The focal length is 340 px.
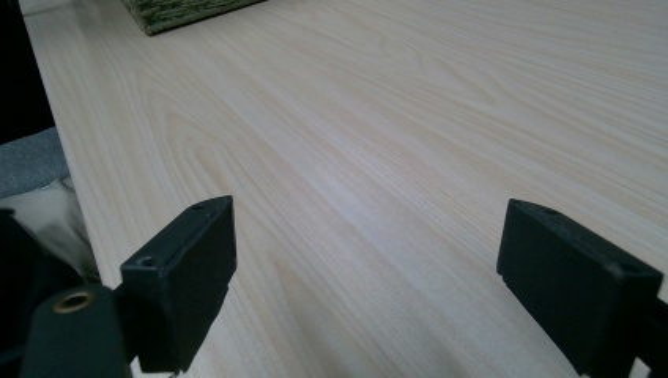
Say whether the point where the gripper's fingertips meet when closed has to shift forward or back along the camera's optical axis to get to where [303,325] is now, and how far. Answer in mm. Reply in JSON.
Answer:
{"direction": "forward", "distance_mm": 22}

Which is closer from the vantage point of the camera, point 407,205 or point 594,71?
point 407,205

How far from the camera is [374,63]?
0.266 metres

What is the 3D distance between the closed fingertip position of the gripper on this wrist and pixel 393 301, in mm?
49

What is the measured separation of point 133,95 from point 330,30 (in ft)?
0.578

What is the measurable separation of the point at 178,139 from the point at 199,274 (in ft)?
0.562

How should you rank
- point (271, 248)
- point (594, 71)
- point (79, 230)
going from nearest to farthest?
point (271, 248) → point (594, 71) → point (79, 230)

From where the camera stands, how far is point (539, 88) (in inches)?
8.87

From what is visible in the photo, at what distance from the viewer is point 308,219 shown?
170mm

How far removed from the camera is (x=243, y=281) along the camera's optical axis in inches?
5.90

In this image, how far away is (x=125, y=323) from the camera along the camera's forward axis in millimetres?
66

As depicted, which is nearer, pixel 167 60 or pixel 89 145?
pixel 89 145

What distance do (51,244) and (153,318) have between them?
0.939 feet

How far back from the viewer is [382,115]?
22.0 cm

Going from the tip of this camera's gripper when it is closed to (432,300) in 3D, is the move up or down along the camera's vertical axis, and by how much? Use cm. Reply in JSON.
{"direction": "down", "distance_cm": 3.8}

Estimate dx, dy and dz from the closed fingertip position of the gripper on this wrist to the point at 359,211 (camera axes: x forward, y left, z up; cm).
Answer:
(5.7, -0.4, -0.5)

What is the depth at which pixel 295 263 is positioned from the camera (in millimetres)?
153

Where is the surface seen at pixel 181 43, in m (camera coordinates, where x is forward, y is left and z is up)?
(0.326, 0.145, 0.139)

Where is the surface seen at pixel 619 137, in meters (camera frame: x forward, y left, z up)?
(0.188, -0.159, 0.028)

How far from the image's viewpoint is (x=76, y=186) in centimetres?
20.0

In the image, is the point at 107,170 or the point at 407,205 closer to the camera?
the point at 407,205

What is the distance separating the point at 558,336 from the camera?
74 mm

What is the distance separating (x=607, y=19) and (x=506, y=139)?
0.191 metres

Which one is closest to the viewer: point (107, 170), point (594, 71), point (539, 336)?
point (539, 336)

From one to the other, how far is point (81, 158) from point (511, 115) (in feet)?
0.894

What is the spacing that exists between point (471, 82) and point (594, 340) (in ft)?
0.675

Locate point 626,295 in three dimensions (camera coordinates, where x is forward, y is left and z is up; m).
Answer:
(0.060, -0.052, -0.019)
